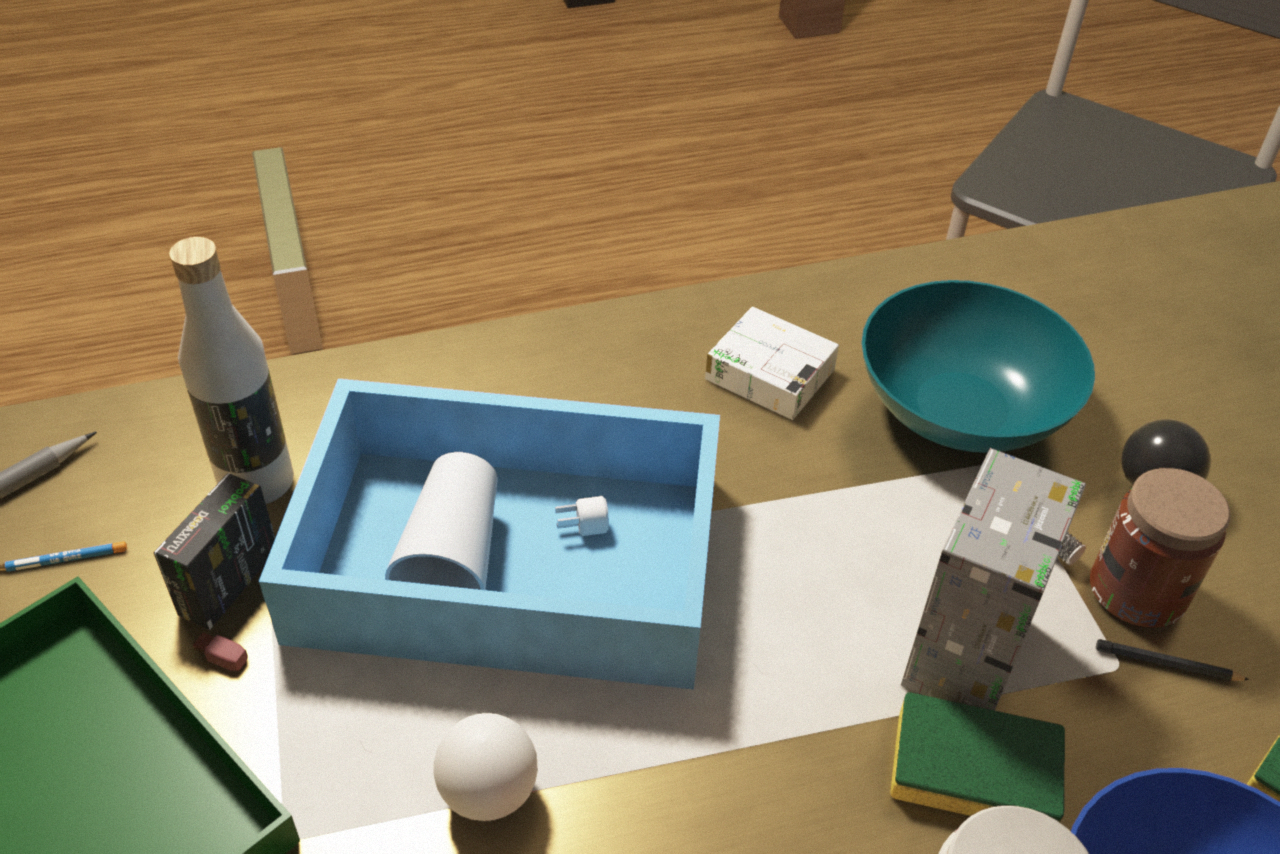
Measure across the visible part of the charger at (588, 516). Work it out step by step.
Real size ≈ 3.9 cm
Edge pixels: (557, 520), (608, 514)
Size in pixels = √((608 - 557)² + (520 - 514)²) = 51 px
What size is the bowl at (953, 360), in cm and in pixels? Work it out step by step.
Real size ≈ 19.1 cm
Edge pixels: (862, 338), (1089, 395)
Size in pixels = √((1089 - 862)² + (395 - 338)²) = 234 px
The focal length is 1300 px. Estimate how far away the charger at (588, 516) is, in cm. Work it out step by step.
Distance = focal length × real size / size in pixels = 1300 × 3.9 / 51 = 99.4 cm
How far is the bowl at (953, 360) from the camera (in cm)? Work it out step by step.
Distance = focal length × real size / size in pixels = 1300 × 19.1 / 234 = 106.1 cm
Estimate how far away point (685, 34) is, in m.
3.39
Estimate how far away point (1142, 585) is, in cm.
93.2
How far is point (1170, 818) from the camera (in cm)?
83.0
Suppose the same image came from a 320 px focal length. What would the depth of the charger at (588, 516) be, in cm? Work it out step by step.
Distance = focal length × real size / size in pixels = 320 × 3.9 / 51 = 24.5 cm
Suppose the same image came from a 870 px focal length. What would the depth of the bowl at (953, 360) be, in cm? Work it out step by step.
Distance = focal length × real size / size in pixels = 870 × 19.1 / 234 = 71.0 cm
